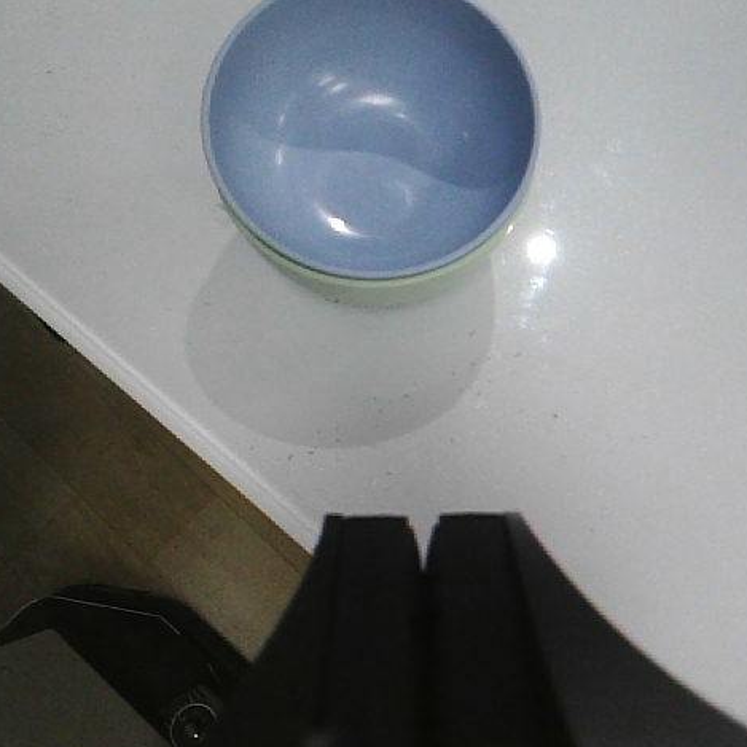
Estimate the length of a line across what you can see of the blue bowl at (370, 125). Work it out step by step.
Physical span ≈ 13.1 cm
Opposite edges: (204, 139), (535, 139)
Span in pixels = 535 - 204 = 331 px
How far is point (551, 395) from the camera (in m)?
0.34
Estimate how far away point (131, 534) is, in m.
1.09
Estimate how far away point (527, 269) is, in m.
0.37
